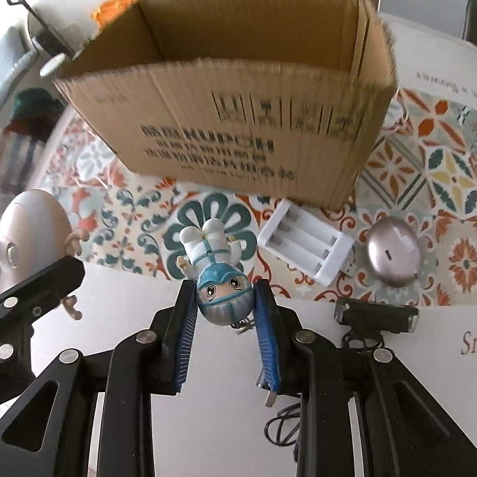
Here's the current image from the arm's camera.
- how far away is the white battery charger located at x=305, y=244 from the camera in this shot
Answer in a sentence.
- Looking through the camera, the white battery charger located at x=305, y=244 is about 21.5 cm away.
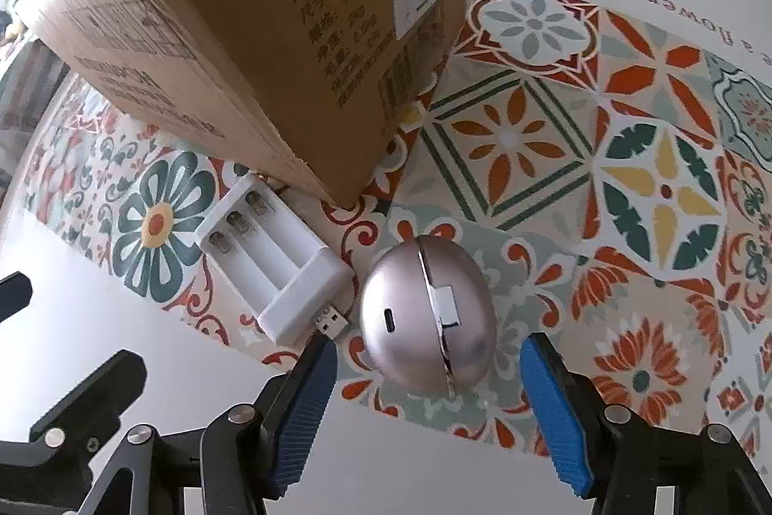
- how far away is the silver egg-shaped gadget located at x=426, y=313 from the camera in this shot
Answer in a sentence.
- Looking through the camera, the silver egg-shaped gadget located at x=426, y=313 is about 12.9 cm away.
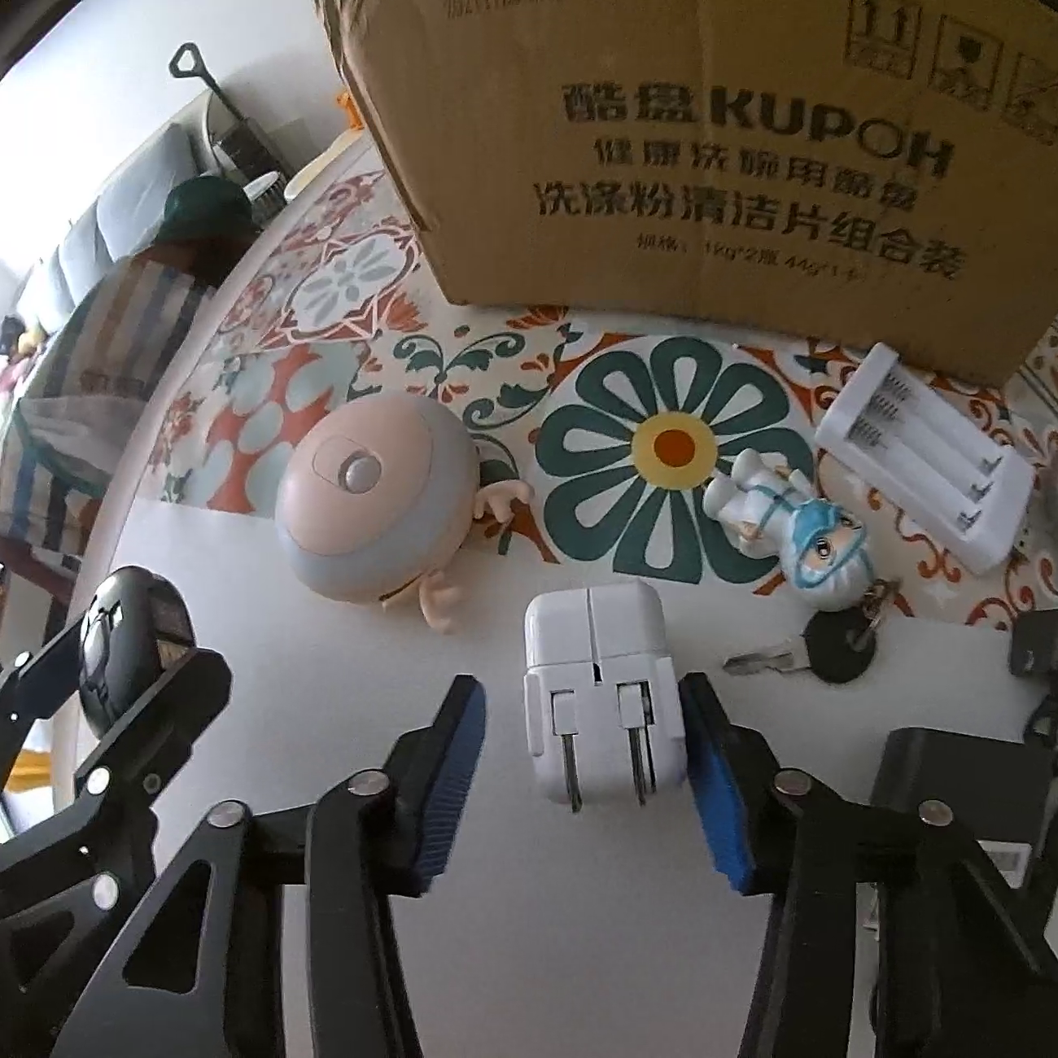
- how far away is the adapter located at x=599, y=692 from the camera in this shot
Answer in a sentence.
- Looking through the camera, the adapter located at x=599, y=692 is about 9.1 cm away.
